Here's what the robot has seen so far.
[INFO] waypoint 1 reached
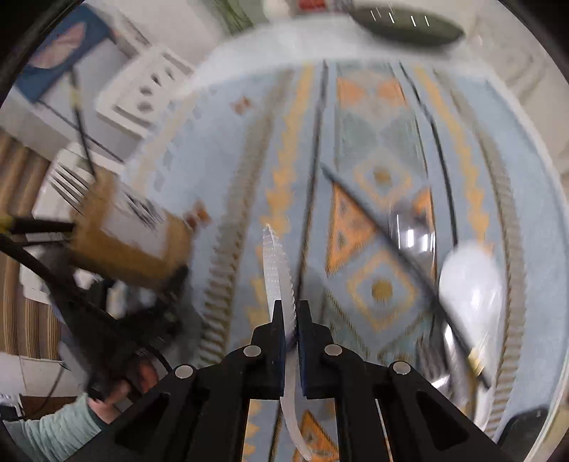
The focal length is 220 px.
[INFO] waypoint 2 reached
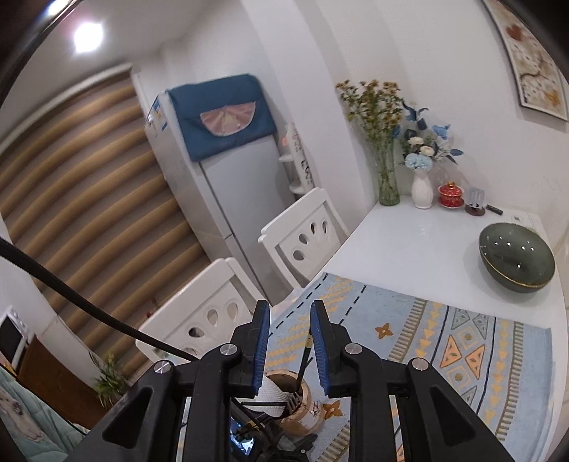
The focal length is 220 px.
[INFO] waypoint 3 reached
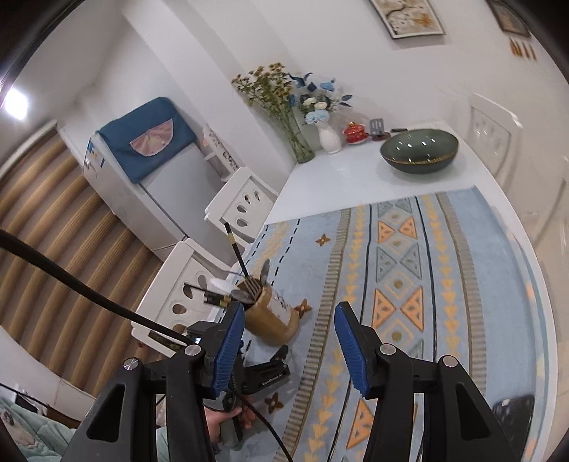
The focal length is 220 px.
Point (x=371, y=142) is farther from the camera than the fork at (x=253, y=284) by 472 mm.
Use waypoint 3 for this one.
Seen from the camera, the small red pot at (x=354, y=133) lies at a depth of 829 mm.
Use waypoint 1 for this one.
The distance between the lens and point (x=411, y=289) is 141 mm.
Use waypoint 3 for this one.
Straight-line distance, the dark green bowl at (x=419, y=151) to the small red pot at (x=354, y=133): 360 mm.
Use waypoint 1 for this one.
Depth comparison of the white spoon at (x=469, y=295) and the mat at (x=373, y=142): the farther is the mat.
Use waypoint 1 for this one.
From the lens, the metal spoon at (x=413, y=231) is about 151 mm away.
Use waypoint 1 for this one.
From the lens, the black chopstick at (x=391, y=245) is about 154 mm away.
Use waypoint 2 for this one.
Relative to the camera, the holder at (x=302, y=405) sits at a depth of 234 mm.
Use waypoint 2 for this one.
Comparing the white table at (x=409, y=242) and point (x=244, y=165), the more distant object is point (x=244, y=165).
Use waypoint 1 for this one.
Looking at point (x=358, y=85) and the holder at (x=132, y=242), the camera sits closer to the holder at (x=132, y=242).
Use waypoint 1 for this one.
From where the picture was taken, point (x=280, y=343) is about 86 mm away.
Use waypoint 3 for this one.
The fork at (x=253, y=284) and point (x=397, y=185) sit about 497 mm from each other.
